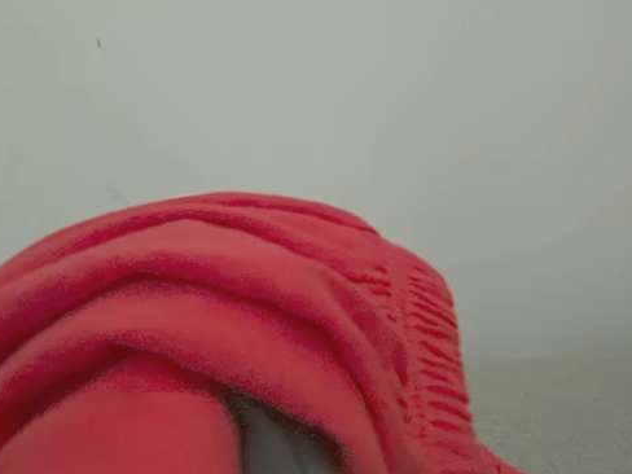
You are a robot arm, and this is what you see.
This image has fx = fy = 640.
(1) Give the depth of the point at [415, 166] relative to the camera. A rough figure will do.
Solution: 76 cm.
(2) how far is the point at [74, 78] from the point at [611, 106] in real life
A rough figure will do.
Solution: 63 cm.
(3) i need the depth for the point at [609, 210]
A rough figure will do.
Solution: 87 cm.
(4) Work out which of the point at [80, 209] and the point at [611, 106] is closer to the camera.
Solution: The point at [80, 209].
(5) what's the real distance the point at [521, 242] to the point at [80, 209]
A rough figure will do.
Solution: 54 cm.
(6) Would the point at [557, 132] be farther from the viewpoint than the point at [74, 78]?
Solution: Yes.
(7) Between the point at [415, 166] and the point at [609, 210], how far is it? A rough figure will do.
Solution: 28 cm.
